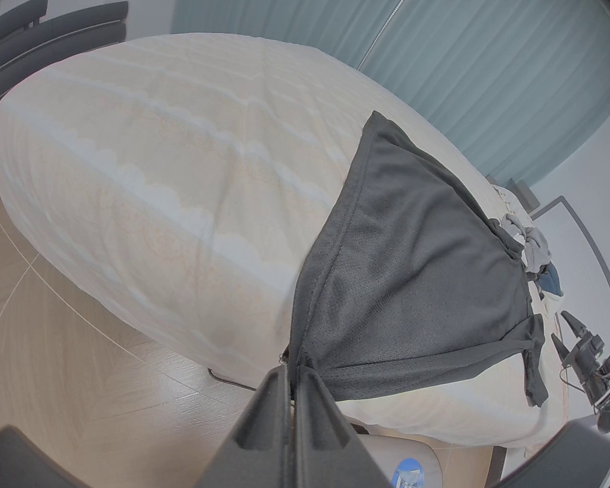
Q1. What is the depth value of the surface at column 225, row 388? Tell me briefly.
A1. 379 millimetres, roughly.

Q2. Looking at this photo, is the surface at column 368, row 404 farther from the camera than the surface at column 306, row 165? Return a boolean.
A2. False

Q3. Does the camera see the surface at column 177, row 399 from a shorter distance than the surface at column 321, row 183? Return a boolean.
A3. False

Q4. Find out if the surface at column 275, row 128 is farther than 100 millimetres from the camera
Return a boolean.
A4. True

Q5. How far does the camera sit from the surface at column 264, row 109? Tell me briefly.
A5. Estimated at 198 millimetres.

